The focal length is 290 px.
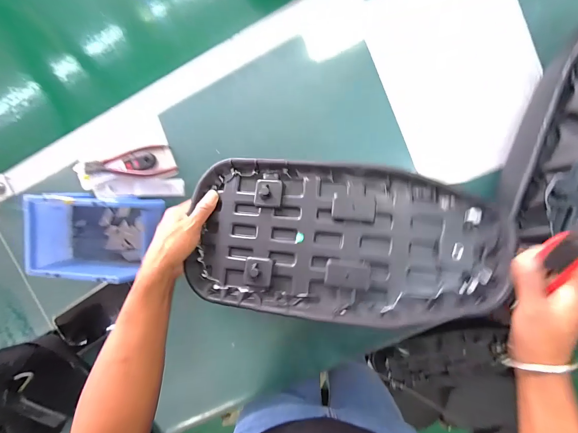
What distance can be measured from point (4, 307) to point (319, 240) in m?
0.59

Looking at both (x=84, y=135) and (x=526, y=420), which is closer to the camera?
(x=526, y=420)

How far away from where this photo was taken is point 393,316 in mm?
319

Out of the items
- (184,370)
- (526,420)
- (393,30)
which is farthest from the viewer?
(184,370)

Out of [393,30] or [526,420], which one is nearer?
[526,420]

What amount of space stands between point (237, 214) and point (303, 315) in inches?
6.07

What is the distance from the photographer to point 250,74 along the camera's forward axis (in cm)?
44.3

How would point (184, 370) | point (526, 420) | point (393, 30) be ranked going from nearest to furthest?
point (526, 420) < point (393, 30) < point (184, 370)

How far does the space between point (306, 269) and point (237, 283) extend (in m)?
0.09

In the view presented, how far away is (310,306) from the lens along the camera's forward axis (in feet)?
1.11

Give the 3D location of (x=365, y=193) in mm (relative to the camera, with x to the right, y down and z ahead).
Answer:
(92, -28, 349)

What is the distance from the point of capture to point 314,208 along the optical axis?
36.1 centimetres

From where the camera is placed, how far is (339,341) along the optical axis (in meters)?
0.49

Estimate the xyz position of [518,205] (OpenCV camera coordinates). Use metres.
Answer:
(0.278, -0.014, 0.351)

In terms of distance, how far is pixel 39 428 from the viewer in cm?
48.6

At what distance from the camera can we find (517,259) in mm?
294

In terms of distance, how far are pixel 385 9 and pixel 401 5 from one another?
24 mm

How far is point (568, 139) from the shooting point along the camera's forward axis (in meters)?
0.34

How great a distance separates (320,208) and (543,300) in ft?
0.79

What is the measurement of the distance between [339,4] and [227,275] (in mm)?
433

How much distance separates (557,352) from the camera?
276 mm

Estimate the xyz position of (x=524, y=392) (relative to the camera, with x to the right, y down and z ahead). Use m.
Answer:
(0.248, 0.185, 0.305)

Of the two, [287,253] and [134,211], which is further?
[134,211]
